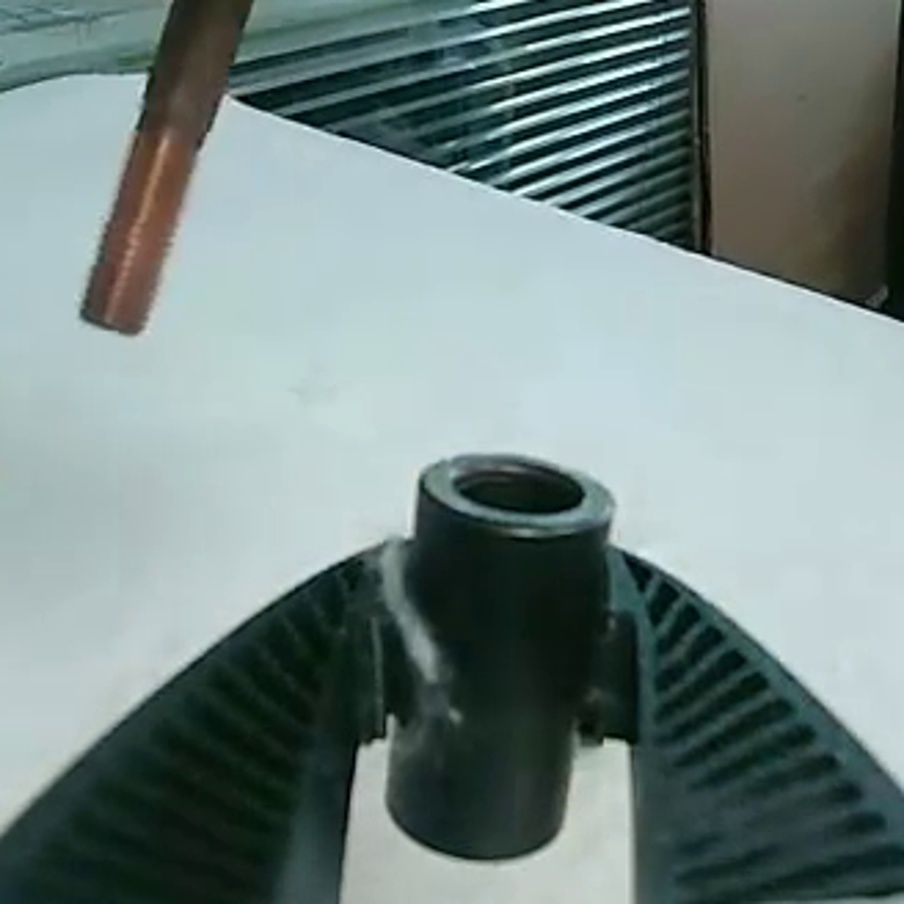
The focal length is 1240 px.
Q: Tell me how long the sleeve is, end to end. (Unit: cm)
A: 4.2 cm
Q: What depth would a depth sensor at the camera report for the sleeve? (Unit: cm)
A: 12.1 cm
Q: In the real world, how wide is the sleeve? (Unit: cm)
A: 2.0 cm
